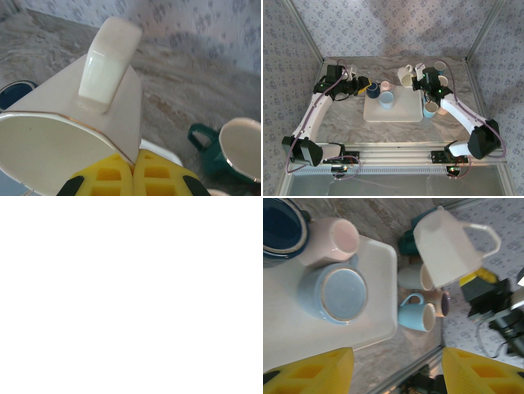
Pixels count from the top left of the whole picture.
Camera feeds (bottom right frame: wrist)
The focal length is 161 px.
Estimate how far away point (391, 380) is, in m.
0.496
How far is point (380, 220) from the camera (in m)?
0.449
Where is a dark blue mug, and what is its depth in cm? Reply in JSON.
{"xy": [281, 232], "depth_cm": 19.2}
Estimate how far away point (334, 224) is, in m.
0.226
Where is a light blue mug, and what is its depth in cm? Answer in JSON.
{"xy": [338, 293], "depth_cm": 25.5}
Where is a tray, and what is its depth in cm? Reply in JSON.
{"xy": [381, 280], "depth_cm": 45.4}
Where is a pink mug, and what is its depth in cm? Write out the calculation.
Pixel: (330, 240)
Endpoints: (323, 219), (331, 262)
Apparent size = √((331 - 323)² + (262 - 219)²) = 44 px
Actual size ≈ 6.4 cm
Distance = focal length · actual size / apparent size = 161 · 6.4 / 44 = 23.4 cm
